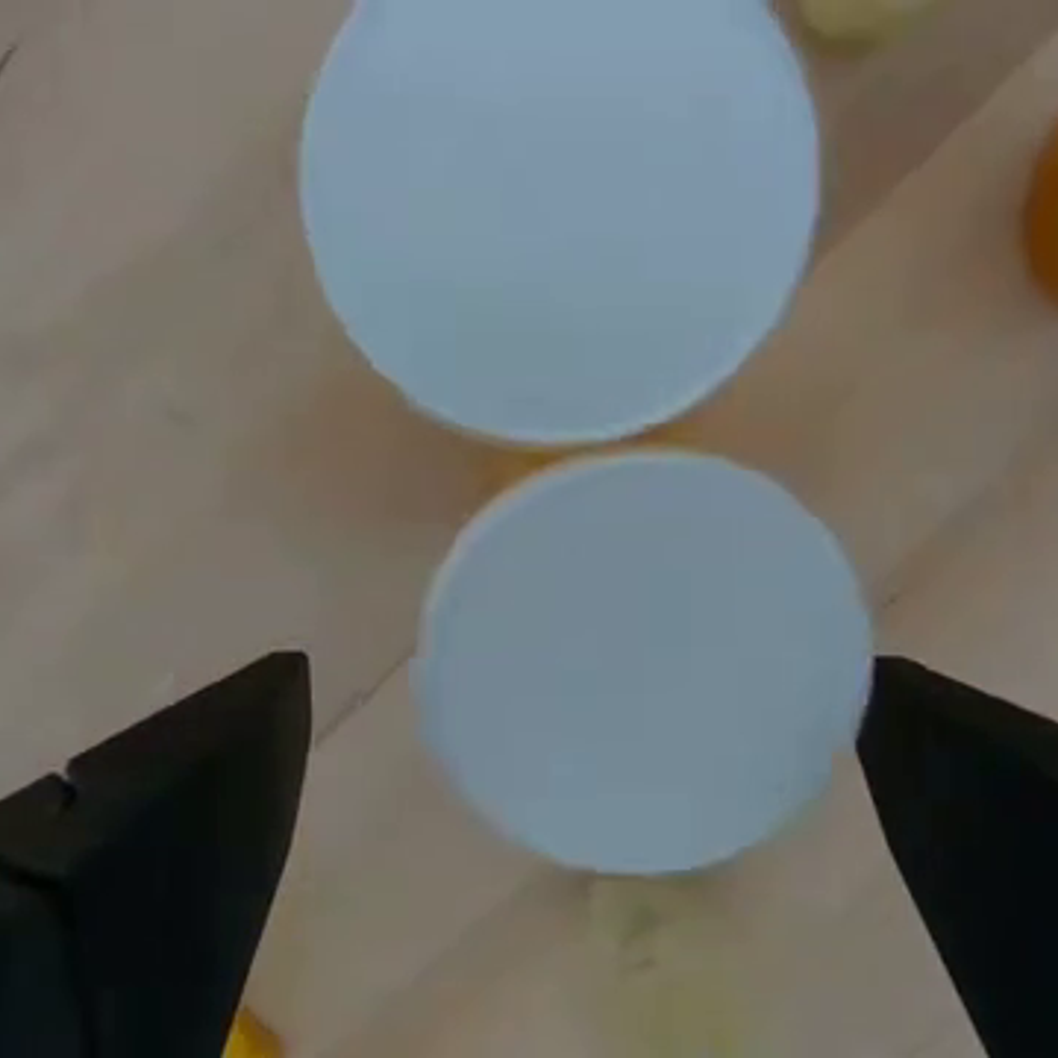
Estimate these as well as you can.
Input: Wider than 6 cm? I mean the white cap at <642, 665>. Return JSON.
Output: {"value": false}
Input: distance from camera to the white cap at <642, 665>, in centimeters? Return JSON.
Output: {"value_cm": 9.9}
